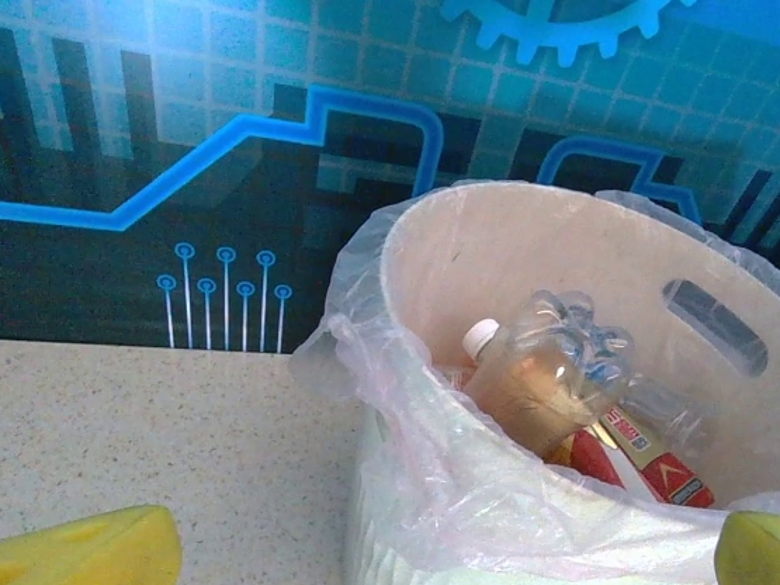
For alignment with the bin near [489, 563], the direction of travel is right.
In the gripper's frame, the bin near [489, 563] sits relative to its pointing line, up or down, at nine centimetres down.
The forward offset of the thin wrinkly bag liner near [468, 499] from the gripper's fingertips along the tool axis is eight centimetres.
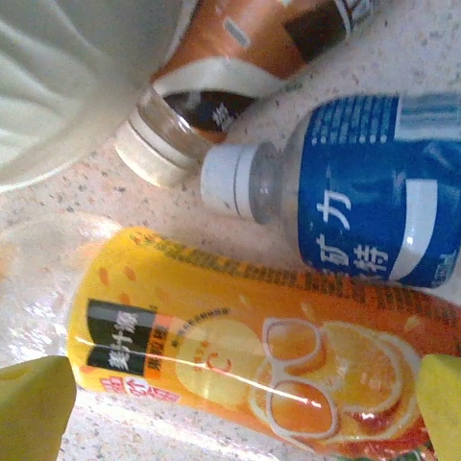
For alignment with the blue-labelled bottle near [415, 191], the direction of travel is right.
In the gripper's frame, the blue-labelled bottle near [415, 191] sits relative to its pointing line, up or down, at four centimetres up.
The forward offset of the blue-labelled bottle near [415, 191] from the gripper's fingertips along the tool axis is three centimetres.
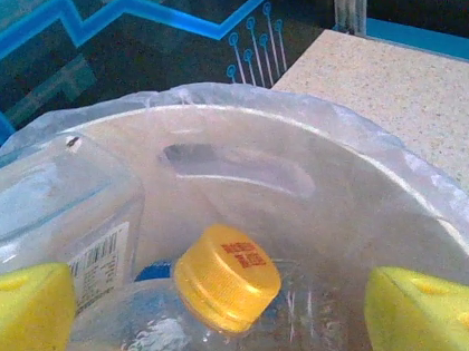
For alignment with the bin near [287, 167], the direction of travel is right.
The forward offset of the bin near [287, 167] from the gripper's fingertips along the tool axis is eleven centimetres.
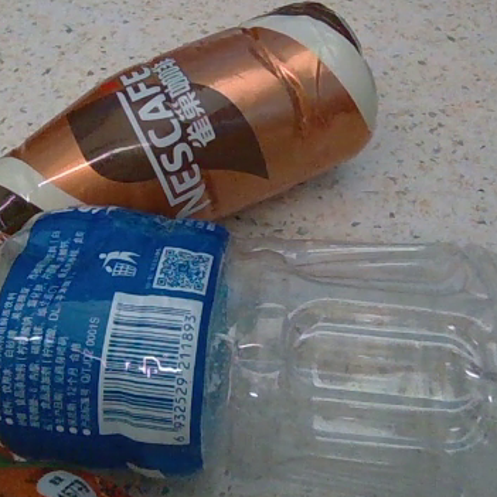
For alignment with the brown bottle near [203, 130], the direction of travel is left.
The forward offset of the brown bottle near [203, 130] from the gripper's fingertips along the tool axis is eight centimetres.
